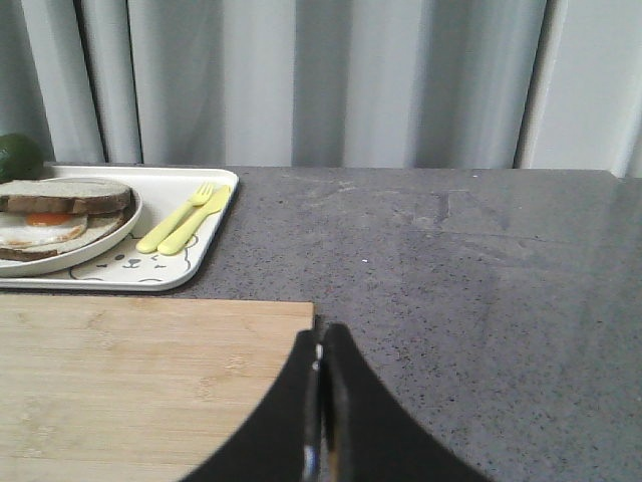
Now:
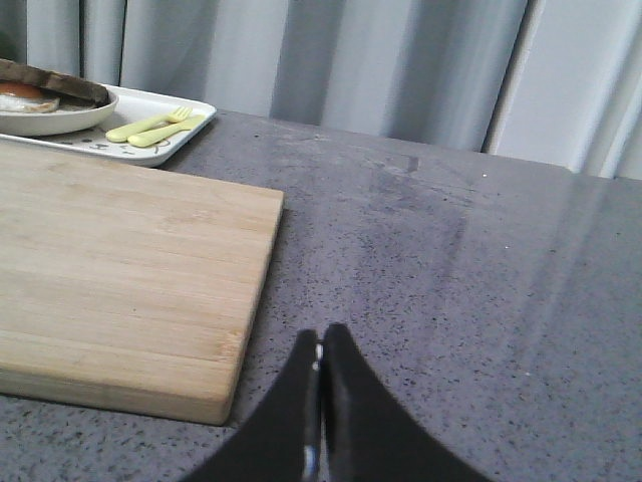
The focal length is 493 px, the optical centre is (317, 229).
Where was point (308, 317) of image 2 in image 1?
out of view
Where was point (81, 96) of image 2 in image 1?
[107, 211]
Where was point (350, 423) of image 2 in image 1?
on the gripper
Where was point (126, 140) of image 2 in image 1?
[156, 249]
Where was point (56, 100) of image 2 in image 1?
[85, 219]
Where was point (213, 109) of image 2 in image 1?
[235, 176]
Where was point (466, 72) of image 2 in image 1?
[489, 90]
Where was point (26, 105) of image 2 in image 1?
[58, 235]
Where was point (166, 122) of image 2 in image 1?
[191, 208]
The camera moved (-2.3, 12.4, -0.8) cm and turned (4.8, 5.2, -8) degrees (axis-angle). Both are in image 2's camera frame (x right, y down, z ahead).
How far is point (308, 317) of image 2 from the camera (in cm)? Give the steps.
Same point in image 1: out of view, so can't triangulate
Depth by eye ≈ 28.1 cm
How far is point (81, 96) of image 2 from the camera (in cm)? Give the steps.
Same point in image 1: (107, 211)
Lens distortion: small
With the camera's turn undone = (107, 211) rotated by (-4.8, -5.2, 8) degrees = (54, 219)
Disparity in y = 219 - 96 = 123 px
Pixels from centre = 219 - 229 = -10 px
Depth = (focal length * move down - pixels from centre * move ahead) / disparity = (493 * 12.4 - (-10) * (-0.8)) / 123 = (6113.2 - 8) / 123 = 6105.2 / 123 = 49.6 cm
